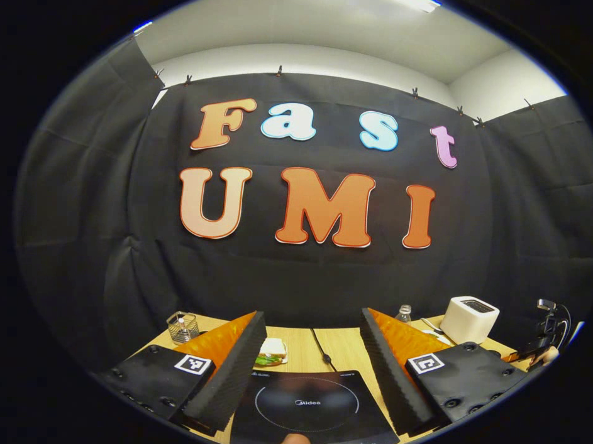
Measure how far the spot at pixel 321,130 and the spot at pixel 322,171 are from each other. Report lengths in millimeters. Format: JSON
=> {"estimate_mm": 207}
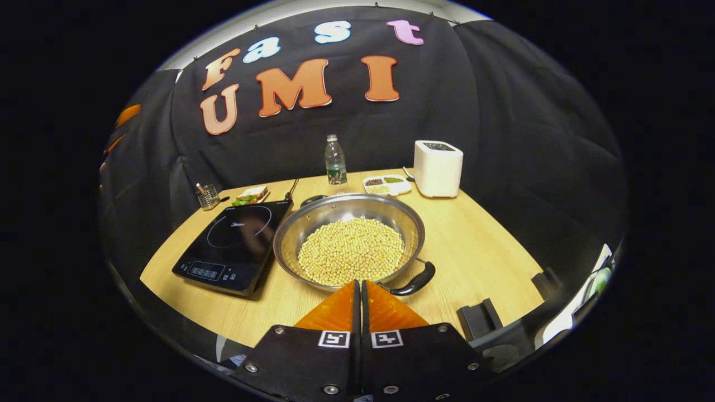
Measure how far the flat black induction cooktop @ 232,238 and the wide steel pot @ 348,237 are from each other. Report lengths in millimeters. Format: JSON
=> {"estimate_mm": 255}
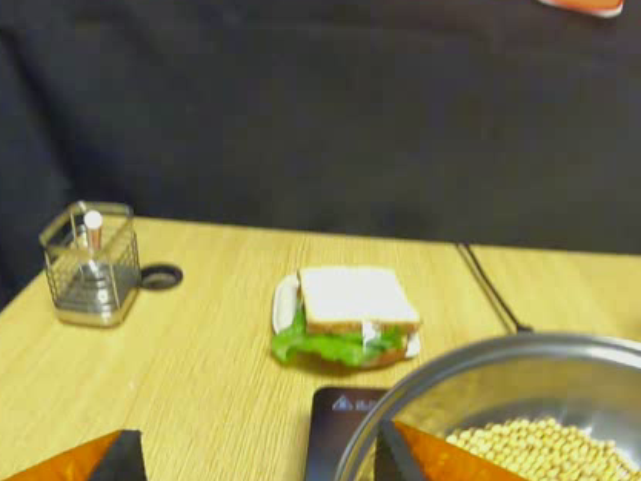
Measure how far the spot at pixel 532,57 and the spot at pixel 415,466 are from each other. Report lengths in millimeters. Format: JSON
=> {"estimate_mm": 587}
